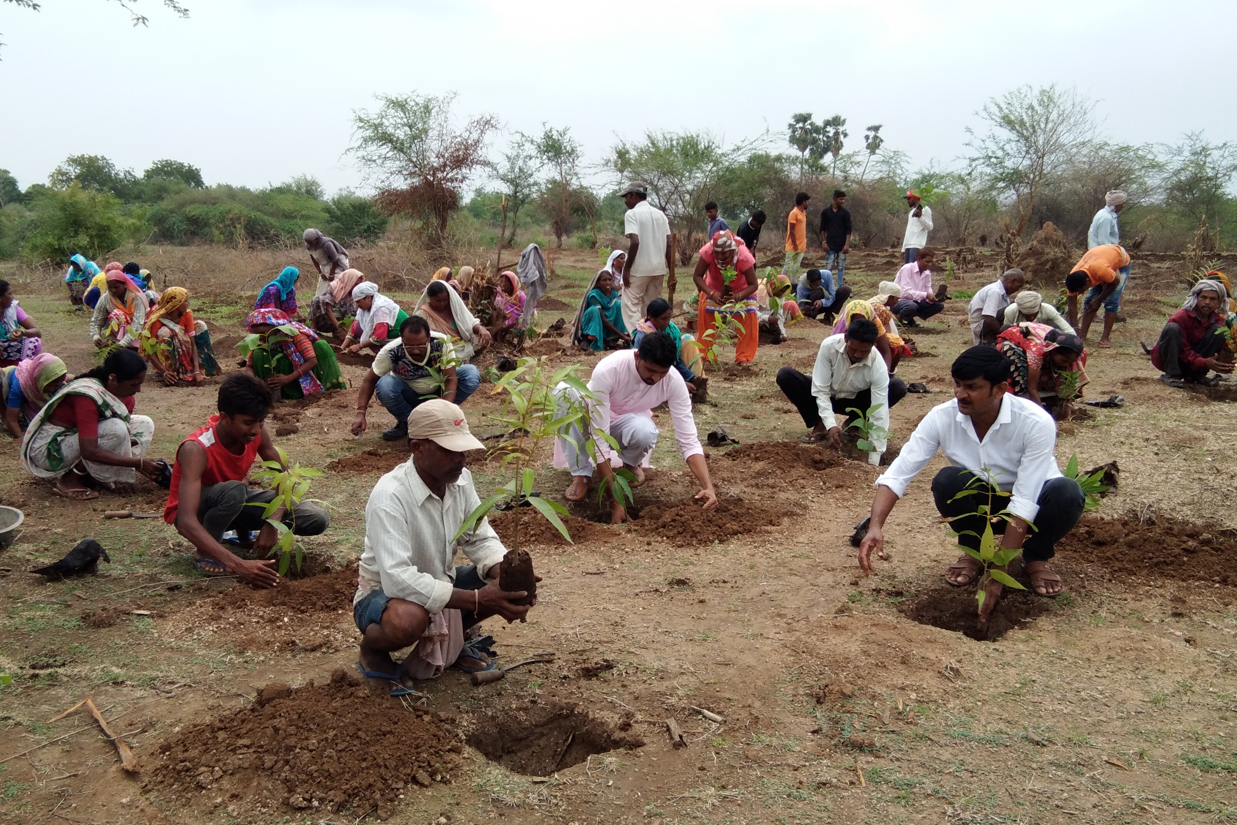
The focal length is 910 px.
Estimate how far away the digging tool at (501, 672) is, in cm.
328.9
